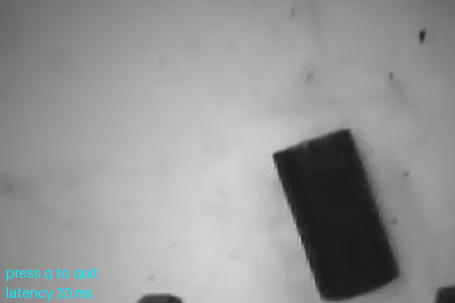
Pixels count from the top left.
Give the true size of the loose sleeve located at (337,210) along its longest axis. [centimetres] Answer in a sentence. The span of the loose sleeve located at (337,210) along its longest direction is 3.3cm.
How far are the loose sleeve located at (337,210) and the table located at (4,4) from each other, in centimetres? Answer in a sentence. The distance from the loose sleeve located at (337,210) to the table located at (4,4) is 9.2cm.
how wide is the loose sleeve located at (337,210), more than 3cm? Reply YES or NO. NO
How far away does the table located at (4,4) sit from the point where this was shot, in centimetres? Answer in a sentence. In this image, the depth of the table located at (4,4) is roughly 19.5cm.
